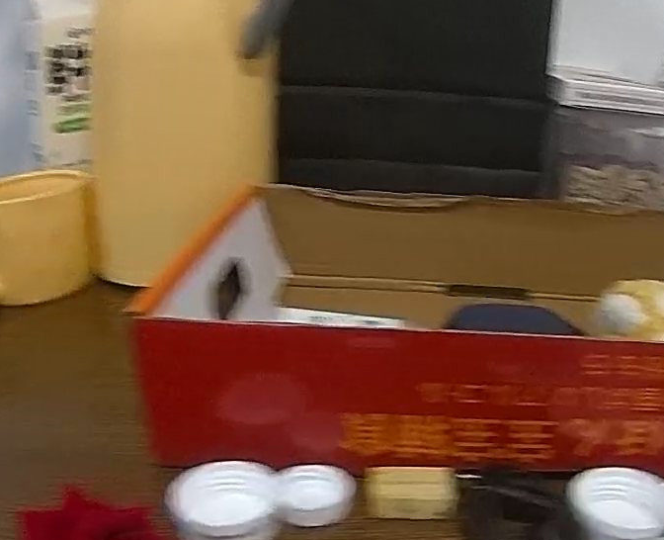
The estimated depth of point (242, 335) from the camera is 11.1 in.
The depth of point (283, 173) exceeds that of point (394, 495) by 14.5 in.
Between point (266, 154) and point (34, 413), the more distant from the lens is point (266, 154).
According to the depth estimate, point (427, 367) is 10.9 in from the camera.
